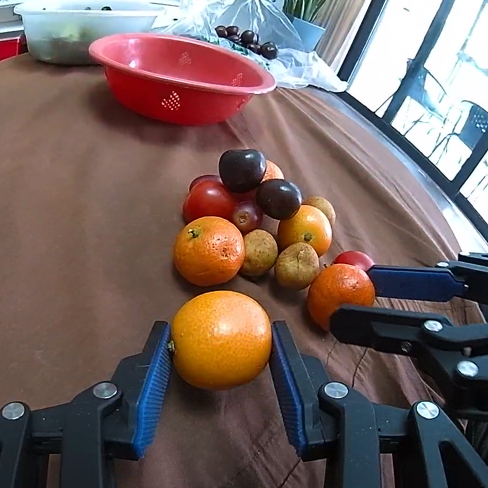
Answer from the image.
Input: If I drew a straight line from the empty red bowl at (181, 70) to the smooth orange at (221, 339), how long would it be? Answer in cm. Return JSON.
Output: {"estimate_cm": 36.2}
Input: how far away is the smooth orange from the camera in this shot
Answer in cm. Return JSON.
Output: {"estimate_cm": 10.1}
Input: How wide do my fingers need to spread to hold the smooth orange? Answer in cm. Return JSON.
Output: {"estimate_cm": 3.5}
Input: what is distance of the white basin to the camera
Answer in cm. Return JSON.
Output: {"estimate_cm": 28.0}
